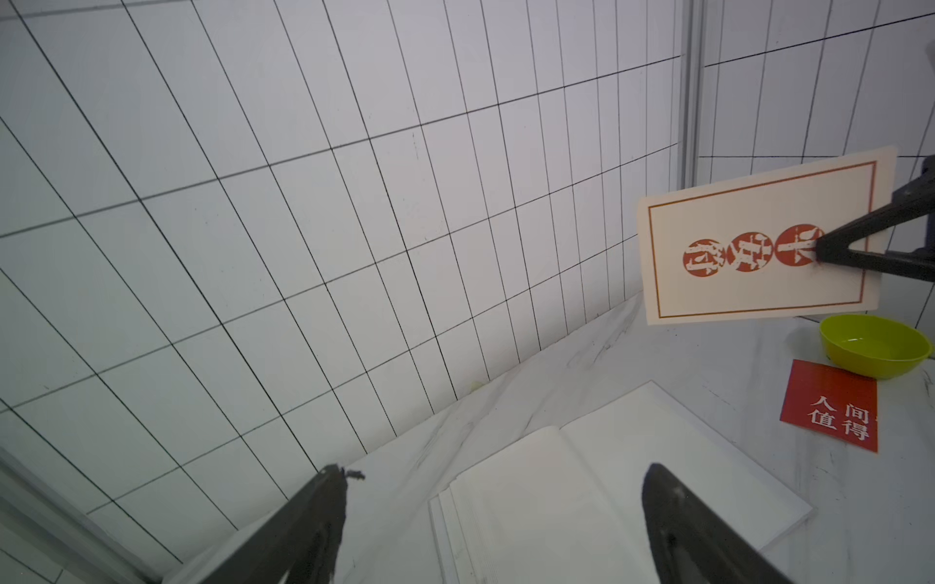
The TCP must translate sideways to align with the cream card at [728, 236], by 0.17 metres right.
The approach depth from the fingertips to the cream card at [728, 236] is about 0.16 metres.
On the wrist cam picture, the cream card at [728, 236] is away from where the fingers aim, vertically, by 0.02 metres up.
